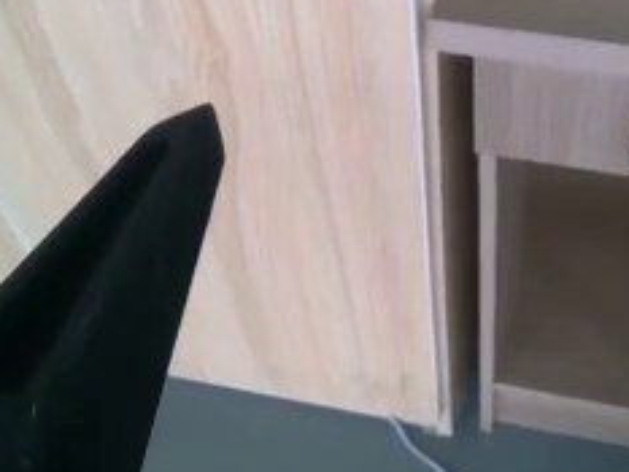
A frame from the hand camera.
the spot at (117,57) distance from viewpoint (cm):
71.8
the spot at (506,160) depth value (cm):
78.0
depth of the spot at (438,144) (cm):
69.5
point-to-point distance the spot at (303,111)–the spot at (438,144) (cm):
10.9
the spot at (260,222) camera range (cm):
83.6
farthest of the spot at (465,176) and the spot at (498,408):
spot at (498,408)
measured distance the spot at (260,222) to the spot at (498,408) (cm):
44.5
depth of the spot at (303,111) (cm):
70.4
